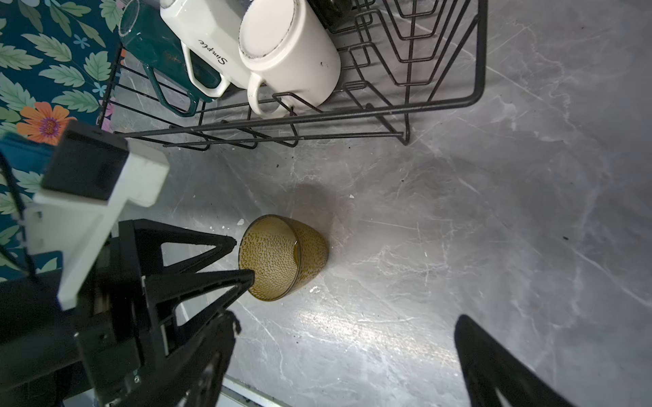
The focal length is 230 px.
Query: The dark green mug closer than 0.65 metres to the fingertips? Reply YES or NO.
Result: YES.
